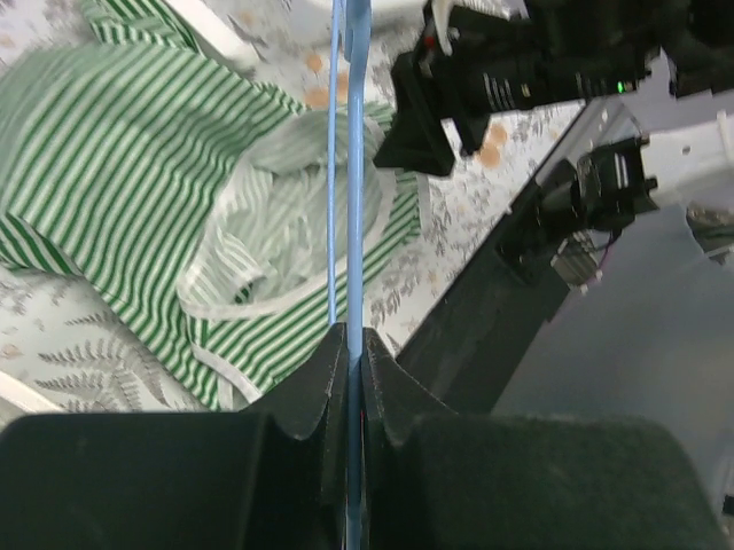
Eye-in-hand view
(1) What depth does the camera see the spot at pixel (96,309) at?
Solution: 364 mm
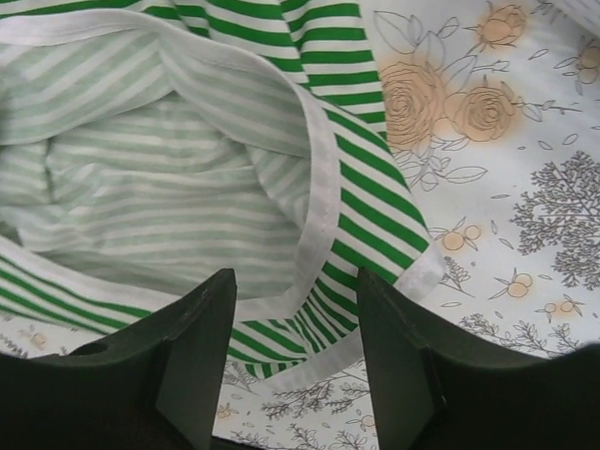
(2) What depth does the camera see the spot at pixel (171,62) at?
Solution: 174 mm
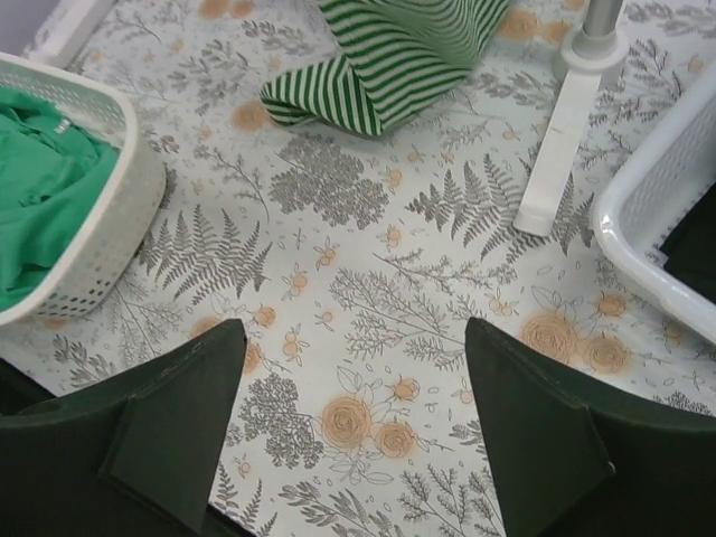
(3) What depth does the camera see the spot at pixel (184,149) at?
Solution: 472 mm
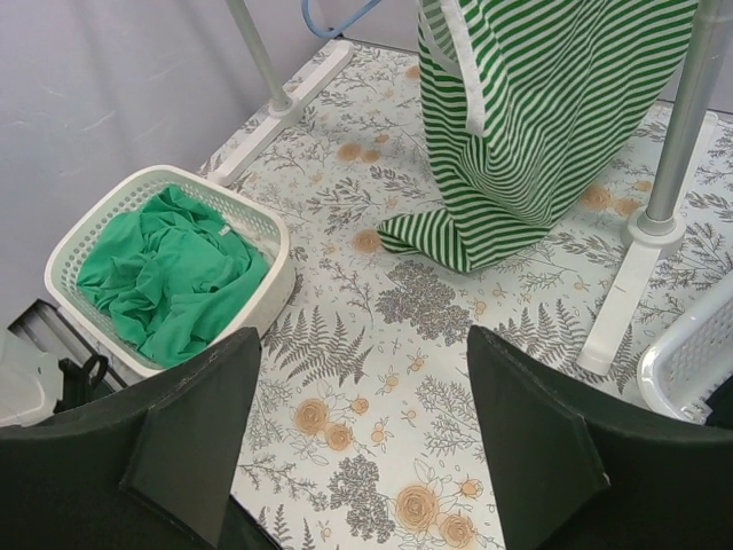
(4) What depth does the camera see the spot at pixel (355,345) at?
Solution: 530 mm
